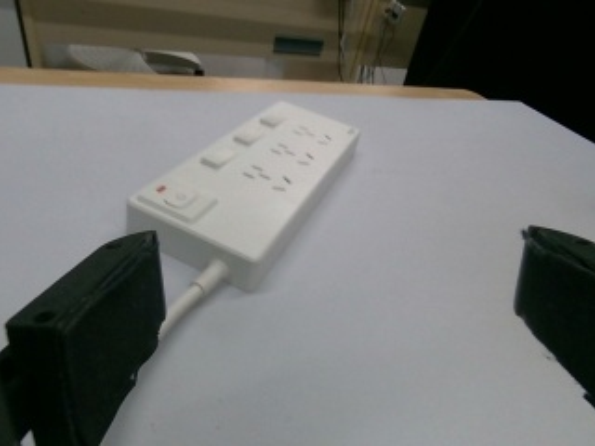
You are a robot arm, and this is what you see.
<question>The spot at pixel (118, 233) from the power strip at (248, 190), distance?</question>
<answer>approximately 8.3 cm</answer>
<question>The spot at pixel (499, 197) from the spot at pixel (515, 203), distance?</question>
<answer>approximately 1.6 cm</answer>
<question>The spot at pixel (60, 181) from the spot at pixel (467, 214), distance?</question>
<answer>approximately 31.7 cm</answer>
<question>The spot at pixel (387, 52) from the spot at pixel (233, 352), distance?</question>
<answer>approximately 183.0 cm</answer>
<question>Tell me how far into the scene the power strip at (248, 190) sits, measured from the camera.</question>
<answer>approximately 26.2 cm</answer>
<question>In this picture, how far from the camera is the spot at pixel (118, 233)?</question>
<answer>approximately 24.1 cm</answer>
